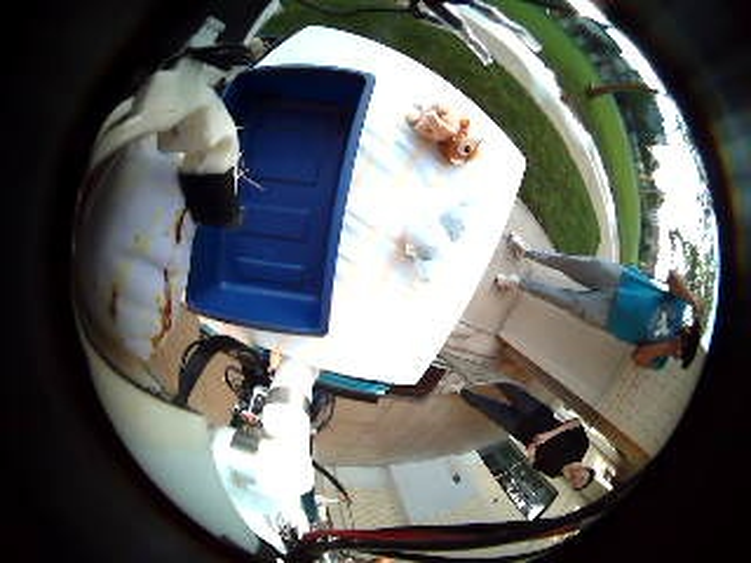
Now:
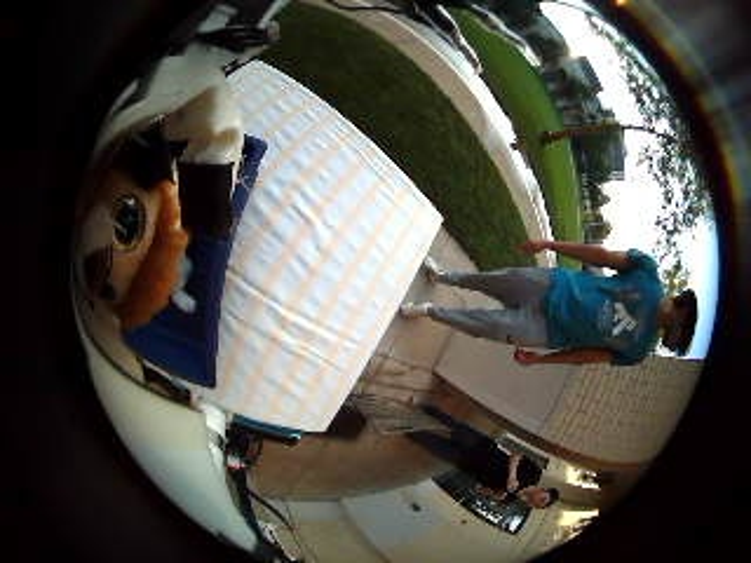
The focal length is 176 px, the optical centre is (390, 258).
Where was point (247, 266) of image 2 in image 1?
[360, 202]
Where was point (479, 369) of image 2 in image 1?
[544, 334]
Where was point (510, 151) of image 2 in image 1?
[559, 104]
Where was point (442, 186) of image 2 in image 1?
hidden
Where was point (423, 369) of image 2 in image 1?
[487, 332]
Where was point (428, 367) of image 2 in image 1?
[492, 330]
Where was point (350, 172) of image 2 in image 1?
hidden
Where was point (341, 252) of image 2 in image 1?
[446, 188]
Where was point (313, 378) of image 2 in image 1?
[417, 321]
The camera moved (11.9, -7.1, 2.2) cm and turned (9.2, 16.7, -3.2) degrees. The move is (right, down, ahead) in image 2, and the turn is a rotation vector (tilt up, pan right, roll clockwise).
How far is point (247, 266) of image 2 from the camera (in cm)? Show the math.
Match in image 1: (360, 202)
Lens distortion: too large to triangulate
Depth ≈ 26.5 cm
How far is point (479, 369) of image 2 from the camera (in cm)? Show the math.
Match in image 1: (544, 334)
Lens distortion: too large to triangulate
Depth ≈ 128.0 cm
